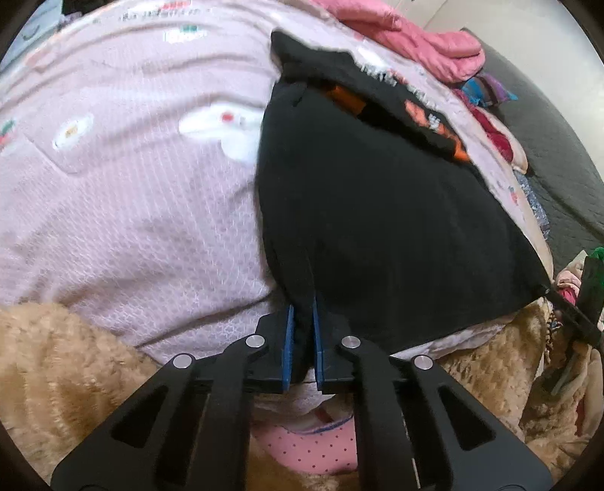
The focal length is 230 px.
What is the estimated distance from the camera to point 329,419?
491mm

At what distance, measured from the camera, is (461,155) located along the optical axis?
28.9cm

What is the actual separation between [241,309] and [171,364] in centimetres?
5.4

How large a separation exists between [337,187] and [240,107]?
9.9cm

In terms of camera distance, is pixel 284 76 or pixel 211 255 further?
pixel 284 76

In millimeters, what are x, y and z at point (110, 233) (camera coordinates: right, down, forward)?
(-96, -5, 88)

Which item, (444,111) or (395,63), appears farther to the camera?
(395,63)

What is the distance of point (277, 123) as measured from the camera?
0.14 meters

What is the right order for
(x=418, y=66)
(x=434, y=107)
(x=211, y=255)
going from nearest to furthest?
(x=211, y=255) < (x=434, y=107) < (x=418, y=66)

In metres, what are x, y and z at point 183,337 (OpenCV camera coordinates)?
(-0.059, 0.046, 0.100)

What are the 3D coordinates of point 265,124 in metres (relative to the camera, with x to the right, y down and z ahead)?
(-0.025, -0.082, 0.142)

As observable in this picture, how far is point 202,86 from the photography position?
0.493 ft

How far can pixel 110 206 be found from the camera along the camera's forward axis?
92mm

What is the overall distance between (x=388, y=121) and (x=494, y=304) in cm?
25.6

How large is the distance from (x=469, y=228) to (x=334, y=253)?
0.20m

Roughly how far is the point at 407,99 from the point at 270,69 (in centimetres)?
26.8

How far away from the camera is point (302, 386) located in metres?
0.13

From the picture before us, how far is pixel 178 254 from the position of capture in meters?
0.10

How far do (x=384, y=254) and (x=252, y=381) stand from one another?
0.369ft

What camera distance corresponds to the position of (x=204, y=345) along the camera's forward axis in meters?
0.10

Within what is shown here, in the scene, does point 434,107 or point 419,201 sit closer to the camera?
point 419,201

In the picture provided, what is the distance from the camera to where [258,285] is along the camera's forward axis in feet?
0.39

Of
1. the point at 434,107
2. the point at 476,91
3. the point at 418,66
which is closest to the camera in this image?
the point at 434,107
